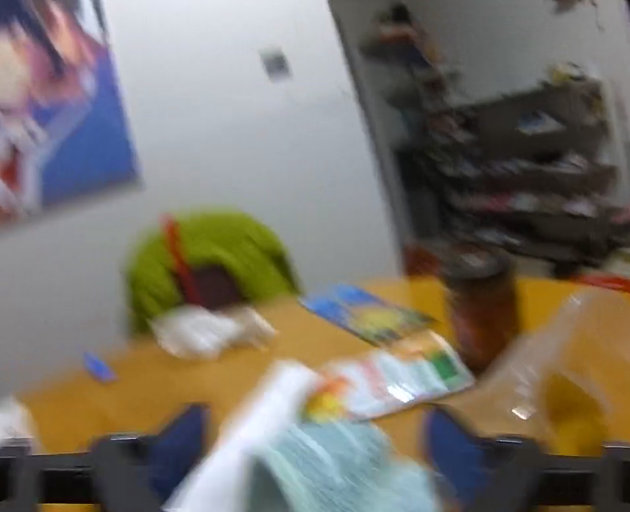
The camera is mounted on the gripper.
Which sits in front relative to the camera, the surface at <471, 37> or the surface at <50, 83>?
The surface at <50, 83>
Which sits in front relative to the camera, the surface at <366, 67> or the surface at <138, 45>?
The surface at <138, 45>
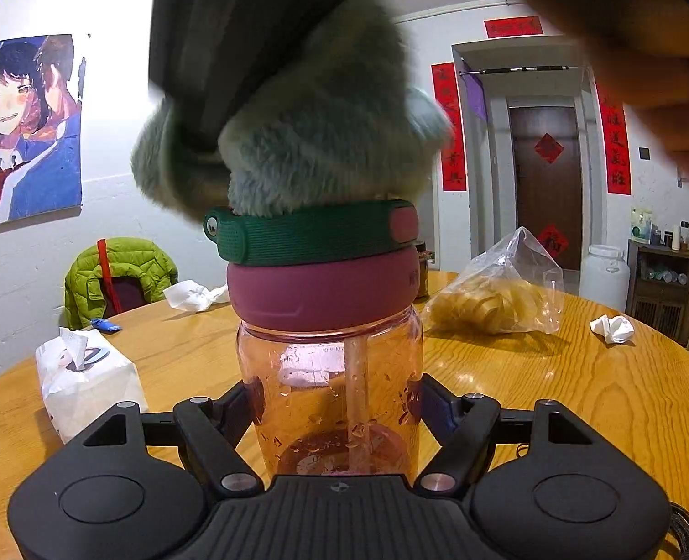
Which sits in front relative to the camera, the surface at <416, 48> or the surface at <288, 184>?
The surface at <288, 184>
Which sits in front relative to the camera, the surface at <286, 175> or the surface at <444, 375>?
The surface at <286, 175>
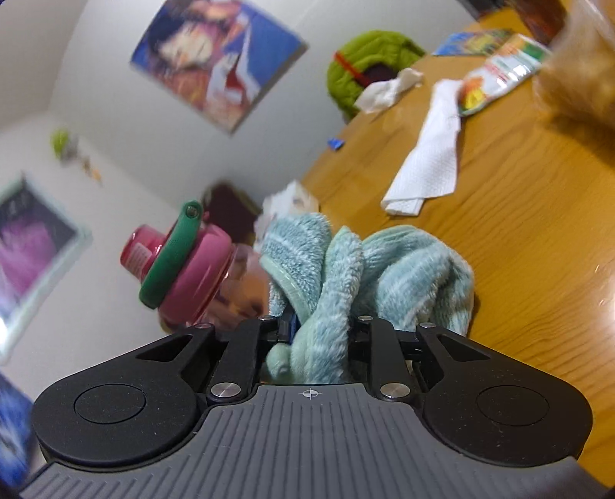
Which sits in front relative to the camera, the surface at <171, 212> or the surface at <153, 39>?
The surface at <153, 39>
Which sits in front relative to the camera, the surface at <83, 271> or the surface at <380, 161>?
The surface at <380, 161>
